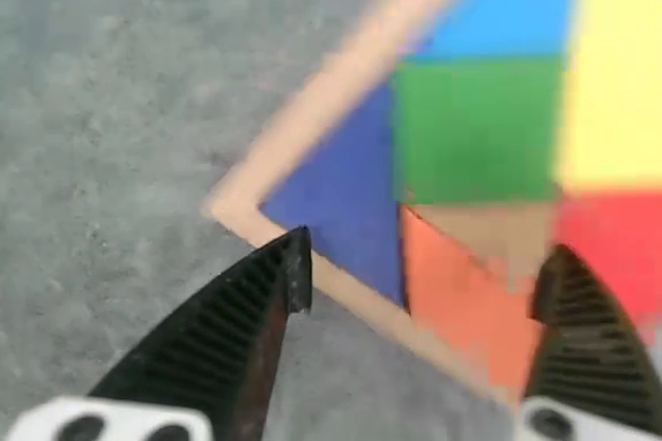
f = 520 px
Is the green square's width under 20 mm?
1: Yes 2: No
-> 2
Quick one: depth of the green square?
1: 117 mm 2: 168 mm
-> 1
Find the depth of the yellow triangle.
1: 24 mm 2: 51 mm 3: 112 mm
-> 3
